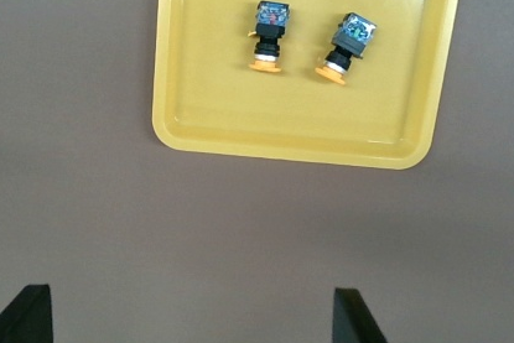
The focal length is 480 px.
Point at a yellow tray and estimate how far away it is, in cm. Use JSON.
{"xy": [188, 110], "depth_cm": 59.6}
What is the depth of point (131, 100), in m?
0.59
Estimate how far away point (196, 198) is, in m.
0.62
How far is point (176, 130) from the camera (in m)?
0.58
